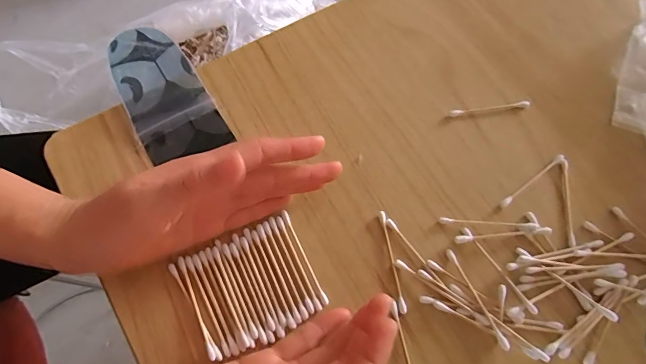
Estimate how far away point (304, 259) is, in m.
0.269
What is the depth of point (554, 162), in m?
0.297
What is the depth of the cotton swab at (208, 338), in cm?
25.5
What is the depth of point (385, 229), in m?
0.272
